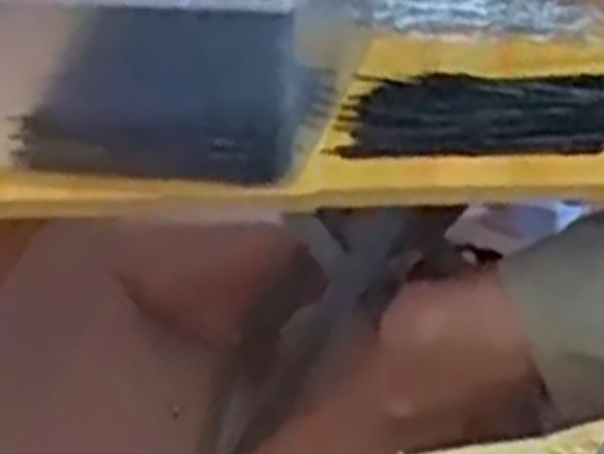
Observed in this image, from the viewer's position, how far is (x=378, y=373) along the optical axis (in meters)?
0.948

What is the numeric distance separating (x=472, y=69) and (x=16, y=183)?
1.071 ft

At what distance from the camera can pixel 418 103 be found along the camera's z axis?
2.957 ft

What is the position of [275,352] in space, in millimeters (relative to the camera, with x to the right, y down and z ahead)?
(-27, 129, 1348)

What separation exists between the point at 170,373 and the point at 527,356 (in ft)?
1.690

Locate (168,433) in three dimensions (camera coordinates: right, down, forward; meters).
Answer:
(-0.137, 0.213, 1.362)

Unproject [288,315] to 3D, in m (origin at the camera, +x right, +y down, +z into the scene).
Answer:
(-0.013, 0.089, 1.313)

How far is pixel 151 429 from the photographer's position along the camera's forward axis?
1.347 metres

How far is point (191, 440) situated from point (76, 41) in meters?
0.678

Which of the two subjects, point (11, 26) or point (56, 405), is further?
point (56, 405)

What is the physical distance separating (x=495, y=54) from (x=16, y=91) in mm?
344

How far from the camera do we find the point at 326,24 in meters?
0.954

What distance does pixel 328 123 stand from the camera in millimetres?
899

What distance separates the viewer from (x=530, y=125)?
865 mm

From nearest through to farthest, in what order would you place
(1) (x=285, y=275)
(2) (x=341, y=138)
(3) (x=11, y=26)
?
(3) (x=11, y=26) < (2) (x=341, y=138) < (1) (x=285, y=275)

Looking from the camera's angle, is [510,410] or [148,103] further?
[510,410]

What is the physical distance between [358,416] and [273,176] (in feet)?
0.694

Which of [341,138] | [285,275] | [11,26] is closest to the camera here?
[11,26]

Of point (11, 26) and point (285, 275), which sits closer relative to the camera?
point (11, 26)

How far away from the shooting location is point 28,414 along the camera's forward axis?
1285 millimetres

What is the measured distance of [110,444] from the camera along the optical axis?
132.4cm

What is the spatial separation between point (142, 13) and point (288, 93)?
10.4cm

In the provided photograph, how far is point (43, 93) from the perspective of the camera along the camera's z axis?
0.835 m
